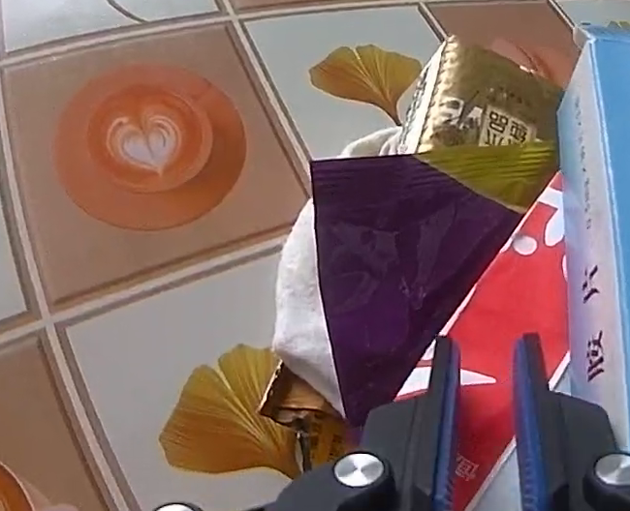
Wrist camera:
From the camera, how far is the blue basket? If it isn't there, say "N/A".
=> N/A
Locate a gold packet with one point. If it isn't there, say "N/A".
=> (479, 116)
does the white cloth exceed 70 millimetres in distance from the camera
Answer yes or no. If it isn't there, say "N/A".
=> yes
Where in the image can you see a purple wrapper? If it isn't there, say "N/A".
=> (401, 261)
